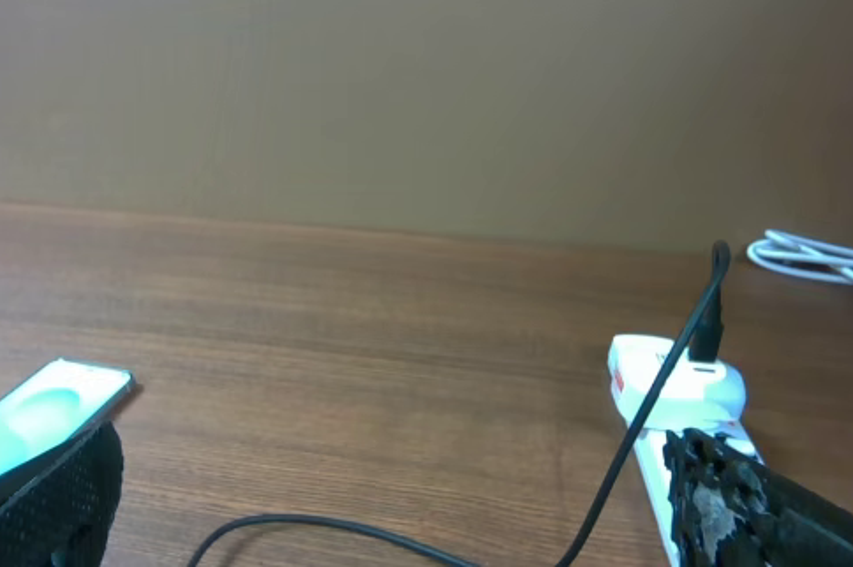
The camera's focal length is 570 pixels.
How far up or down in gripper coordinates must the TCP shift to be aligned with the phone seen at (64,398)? 6.6 inches down.
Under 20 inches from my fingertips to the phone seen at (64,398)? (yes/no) Yes.
